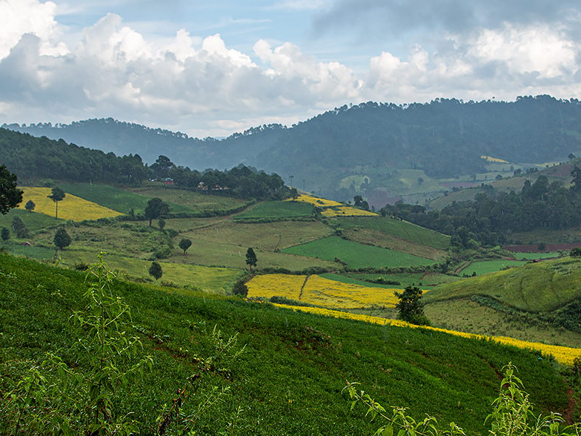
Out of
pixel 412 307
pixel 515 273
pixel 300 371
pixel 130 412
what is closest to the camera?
pixel 130 412

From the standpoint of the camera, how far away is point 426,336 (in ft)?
92.1

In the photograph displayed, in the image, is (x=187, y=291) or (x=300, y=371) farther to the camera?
(x=187, y=291)

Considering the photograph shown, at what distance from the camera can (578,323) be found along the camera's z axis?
196 feet

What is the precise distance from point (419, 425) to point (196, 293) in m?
27.2

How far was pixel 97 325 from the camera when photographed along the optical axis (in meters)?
4.64

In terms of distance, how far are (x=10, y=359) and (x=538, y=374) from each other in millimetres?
24923

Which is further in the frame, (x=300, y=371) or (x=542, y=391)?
(x=542, y=391)

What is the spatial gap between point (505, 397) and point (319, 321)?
20.8 metres

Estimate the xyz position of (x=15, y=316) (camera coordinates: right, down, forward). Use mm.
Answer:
(-6926, 2458, 13398)

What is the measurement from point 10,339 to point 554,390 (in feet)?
78.2

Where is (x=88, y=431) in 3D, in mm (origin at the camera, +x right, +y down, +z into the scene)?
(-1863, 1966, 4962)

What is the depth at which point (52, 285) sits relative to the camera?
55.1 feet

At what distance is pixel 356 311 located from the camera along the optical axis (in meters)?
54.7

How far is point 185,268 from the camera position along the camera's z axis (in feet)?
249

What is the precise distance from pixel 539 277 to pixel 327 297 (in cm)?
3149

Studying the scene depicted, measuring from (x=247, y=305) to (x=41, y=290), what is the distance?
1217 cm

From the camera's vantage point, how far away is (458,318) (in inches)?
2466

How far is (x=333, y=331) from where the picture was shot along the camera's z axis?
2260 centimetres

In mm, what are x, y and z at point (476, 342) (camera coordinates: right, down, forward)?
(10634, 7061, 29654)

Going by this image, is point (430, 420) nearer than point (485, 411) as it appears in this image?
Yes

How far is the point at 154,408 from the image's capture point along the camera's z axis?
8972 mm

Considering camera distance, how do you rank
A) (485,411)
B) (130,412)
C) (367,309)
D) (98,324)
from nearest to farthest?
1. (98,324)
2. (130,412)
3. (485,411)
4. (367,309)
